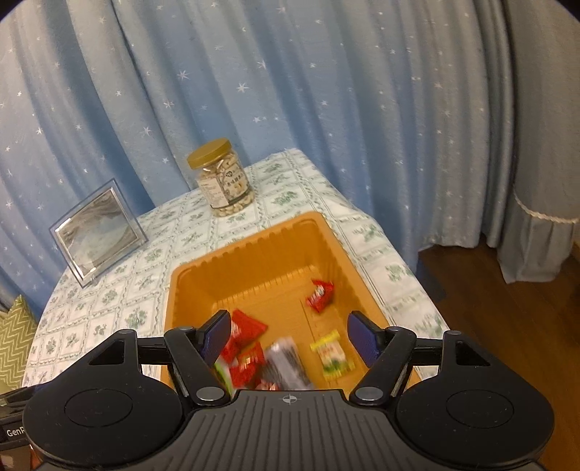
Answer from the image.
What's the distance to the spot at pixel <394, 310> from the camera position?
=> The spot at pixel <394, 310> sits 275 mm from the camera.
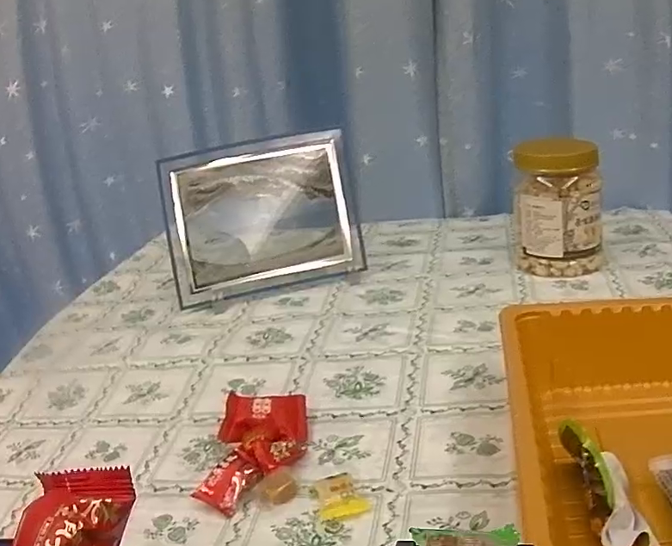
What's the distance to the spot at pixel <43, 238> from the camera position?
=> The spot at pixel <43, 238> sits 1110 mm from the camera.
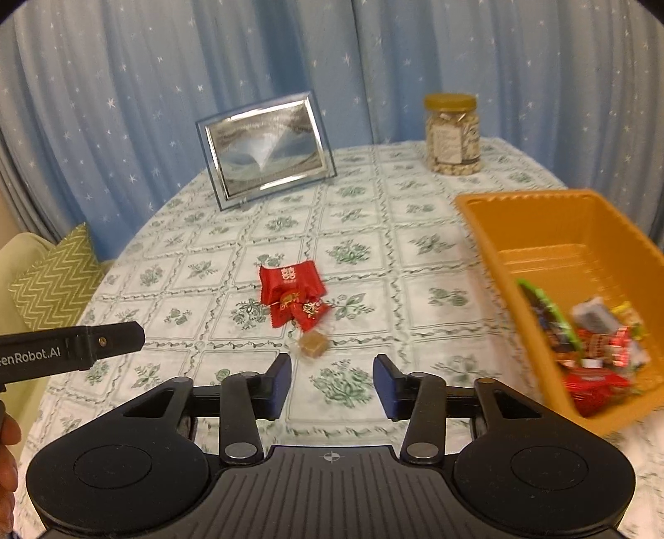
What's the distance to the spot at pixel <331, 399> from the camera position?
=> The spot at pixel <331, 399> sits 234 mm from the camera.
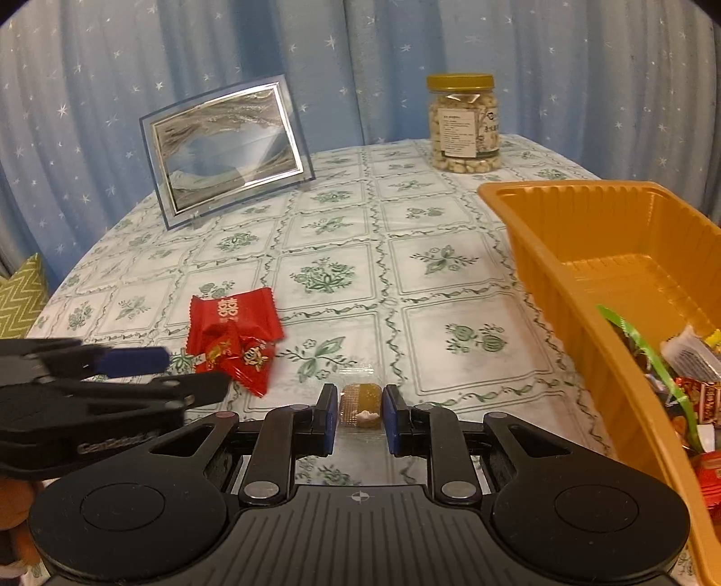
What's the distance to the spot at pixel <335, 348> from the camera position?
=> The spot at pixel <335, 348> sits 215 mm from the camera.
